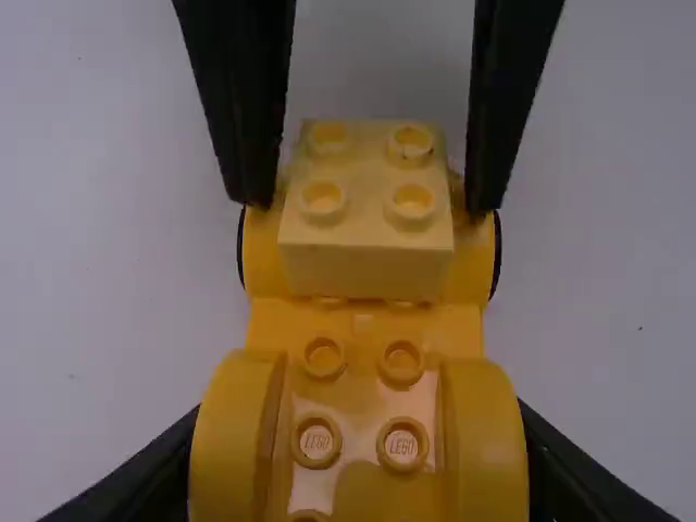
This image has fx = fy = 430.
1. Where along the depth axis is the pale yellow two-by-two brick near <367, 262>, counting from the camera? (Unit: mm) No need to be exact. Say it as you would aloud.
Eighty-five millimetres.
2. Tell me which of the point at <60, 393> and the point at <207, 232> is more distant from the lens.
The point at <207, 232>.
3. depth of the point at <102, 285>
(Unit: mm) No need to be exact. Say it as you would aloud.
One hundred twenty-one millimetres.
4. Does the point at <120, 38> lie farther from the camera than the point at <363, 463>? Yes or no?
Yes.
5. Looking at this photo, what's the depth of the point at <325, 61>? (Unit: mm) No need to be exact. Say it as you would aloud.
One hundred sixty-six millimetres.
